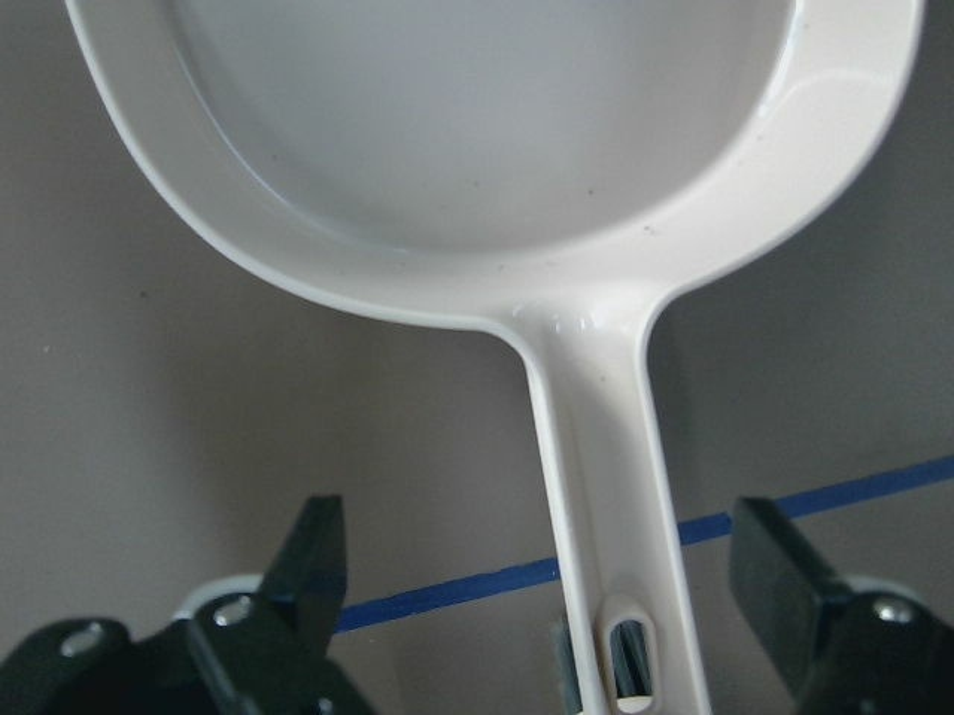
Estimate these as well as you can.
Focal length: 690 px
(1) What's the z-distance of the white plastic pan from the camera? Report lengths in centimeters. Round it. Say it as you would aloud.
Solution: Twenty-three centimetres
